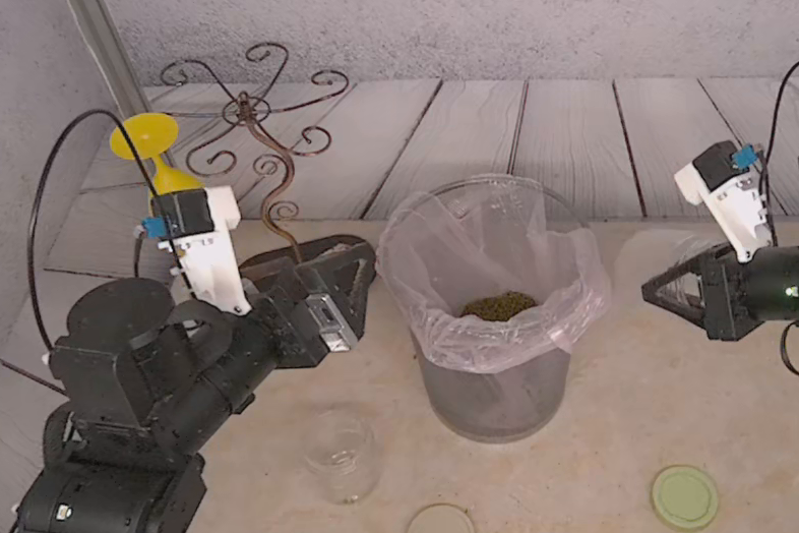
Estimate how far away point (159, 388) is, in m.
0.446
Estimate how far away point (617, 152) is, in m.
1.176
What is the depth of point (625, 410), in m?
1.016
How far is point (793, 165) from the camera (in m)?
1.197
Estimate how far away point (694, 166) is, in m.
0.604
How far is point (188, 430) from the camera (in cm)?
48.2
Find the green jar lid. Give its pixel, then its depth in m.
(682, 495), 0.926 m
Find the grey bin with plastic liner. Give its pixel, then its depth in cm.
(449, 243), 93.2 cm
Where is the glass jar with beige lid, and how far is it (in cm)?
(345, 466), 86.7 cm
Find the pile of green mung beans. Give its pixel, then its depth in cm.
(509, 303), 102.8 cm
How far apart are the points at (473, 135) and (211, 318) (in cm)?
66.1
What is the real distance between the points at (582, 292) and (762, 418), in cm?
37.0
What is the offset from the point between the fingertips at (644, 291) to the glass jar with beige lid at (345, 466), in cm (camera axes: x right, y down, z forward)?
-30.5, 20.1, 19.8
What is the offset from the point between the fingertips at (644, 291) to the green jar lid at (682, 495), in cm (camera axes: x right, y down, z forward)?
8.9, 25.1, 25.7
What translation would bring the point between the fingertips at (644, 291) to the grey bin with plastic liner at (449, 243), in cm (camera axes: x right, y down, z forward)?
-19.2, -5.4, 26.4
